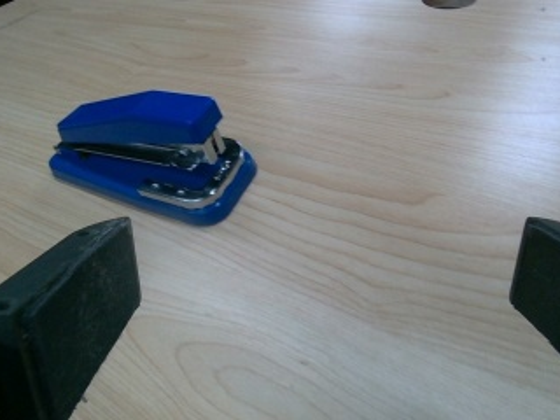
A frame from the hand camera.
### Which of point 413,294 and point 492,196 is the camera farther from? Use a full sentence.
Seen from the camera, of point 413,294 and point 492,196 the further one is point 492,196.

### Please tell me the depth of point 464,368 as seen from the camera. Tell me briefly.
The distance between the lens and point 464,368 is 144 mm.

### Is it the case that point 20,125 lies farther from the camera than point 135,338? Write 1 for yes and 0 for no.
1

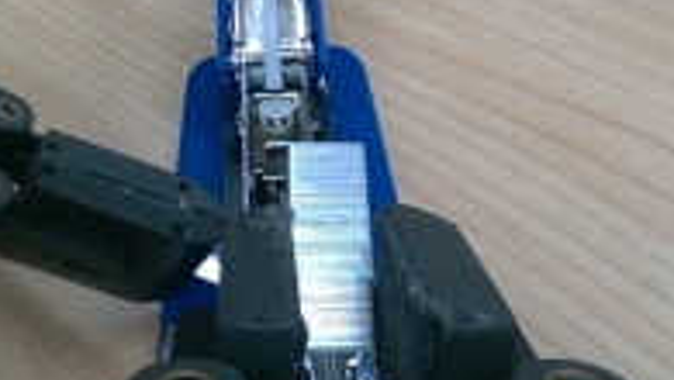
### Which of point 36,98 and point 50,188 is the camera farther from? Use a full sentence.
Seen from the camera, of point 36,98 and point 50,188 the further one is point 36,98.

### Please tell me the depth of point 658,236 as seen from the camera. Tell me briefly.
The distance between the lens and point 658,236 is 185 mm.

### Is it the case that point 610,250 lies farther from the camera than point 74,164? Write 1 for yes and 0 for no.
1

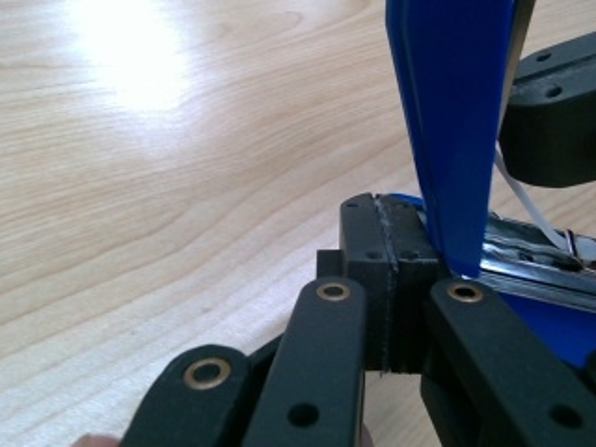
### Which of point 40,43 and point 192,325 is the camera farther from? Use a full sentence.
Seen from the camera, of point 40,43 and point 192,325 the further one is point 40,43.

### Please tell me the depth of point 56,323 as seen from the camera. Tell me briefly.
The distance between the lens and point 56,323 is 115 mm.

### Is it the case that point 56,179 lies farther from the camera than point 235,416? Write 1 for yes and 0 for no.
1

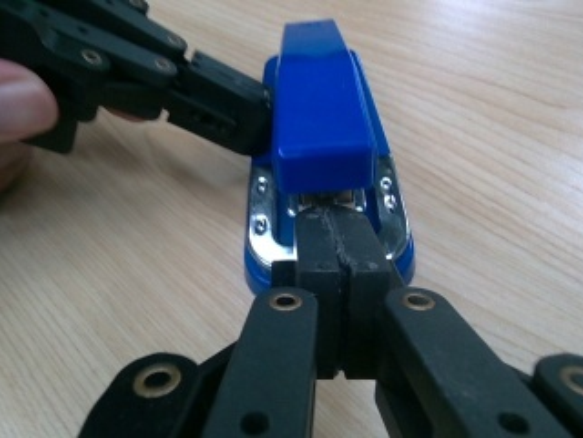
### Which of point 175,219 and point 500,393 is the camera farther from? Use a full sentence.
Seen from the camera, of point 175,219 and point 500,393 the further one is point 175,219.

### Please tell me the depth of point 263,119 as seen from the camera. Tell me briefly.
The distance between the lens and point 263,119 is 141 mm.

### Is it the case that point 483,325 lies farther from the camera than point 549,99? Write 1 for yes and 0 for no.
0

